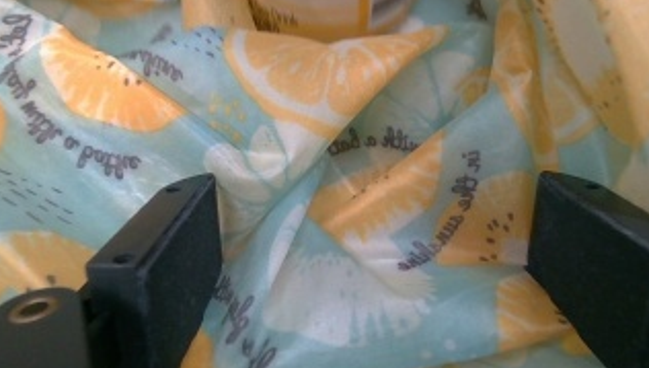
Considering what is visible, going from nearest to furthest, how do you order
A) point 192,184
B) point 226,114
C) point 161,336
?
1. point 161,336
2. point 192,184
3. point 226,114

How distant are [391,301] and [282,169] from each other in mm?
35

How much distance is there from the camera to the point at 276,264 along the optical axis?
9.2cm

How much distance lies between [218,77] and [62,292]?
74 millimetres

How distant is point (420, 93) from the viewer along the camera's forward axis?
13.1 cm

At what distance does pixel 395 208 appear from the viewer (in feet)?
0.326

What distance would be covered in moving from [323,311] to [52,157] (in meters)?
0.068

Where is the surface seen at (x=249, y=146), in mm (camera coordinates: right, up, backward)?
(-17, 8, -102)

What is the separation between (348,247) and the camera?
98mm

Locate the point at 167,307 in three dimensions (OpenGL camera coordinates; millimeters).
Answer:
(-24, -19, -71)

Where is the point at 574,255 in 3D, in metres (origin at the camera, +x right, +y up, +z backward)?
(0.045, -0.013, -0.080)

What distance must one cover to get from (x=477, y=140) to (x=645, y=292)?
0.147 ft

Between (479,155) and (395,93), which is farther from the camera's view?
(395,93)

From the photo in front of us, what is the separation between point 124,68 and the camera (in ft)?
0.331

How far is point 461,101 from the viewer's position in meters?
0.129

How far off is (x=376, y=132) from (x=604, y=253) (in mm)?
72

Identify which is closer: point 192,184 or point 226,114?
point 192,184

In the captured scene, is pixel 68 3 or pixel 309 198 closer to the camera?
pixel 309 198

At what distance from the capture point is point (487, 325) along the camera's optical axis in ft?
0.280

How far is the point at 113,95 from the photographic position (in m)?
0.100

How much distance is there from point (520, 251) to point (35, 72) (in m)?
0.120

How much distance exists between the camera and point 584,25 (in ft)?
0.250

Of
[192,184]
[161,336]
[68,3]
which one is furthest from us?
[68,3]
